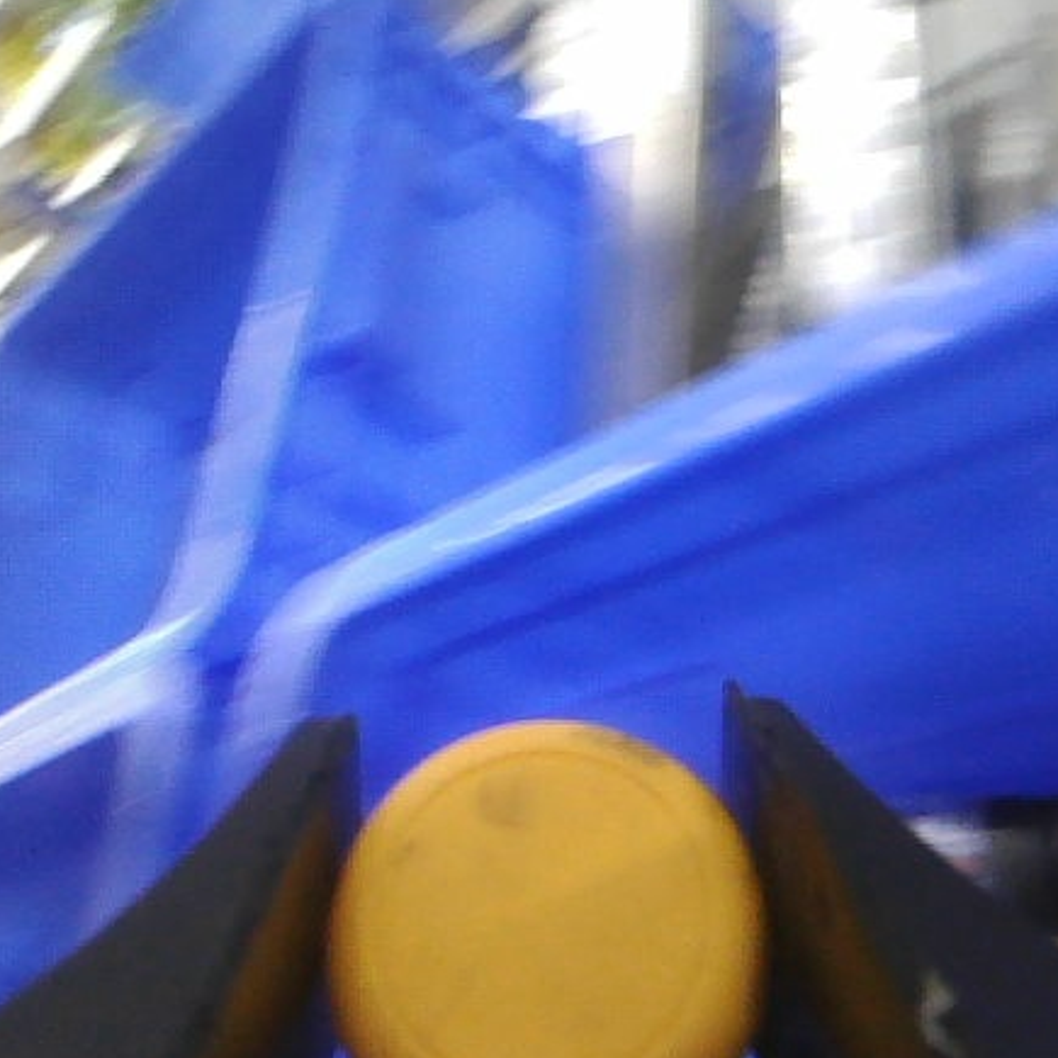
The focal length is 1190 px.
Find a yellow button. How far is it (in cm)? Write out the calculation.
Position in the image: (550, 913)
Edges: (336, 902), (760, 902)
Size in the image = 760 - 336 = 424 px
True size: about 3.5 cm
Depth = focal length * true size / size in the image = 1190 * 3.5 / 424 = 9.8 cm
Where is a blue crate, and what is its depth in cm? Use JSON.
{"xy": [981, 524], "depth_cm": 24.2}
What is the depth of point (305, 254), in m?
0.427
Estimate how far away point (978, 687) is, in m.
0.315
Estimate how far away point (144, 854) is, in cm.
31.9
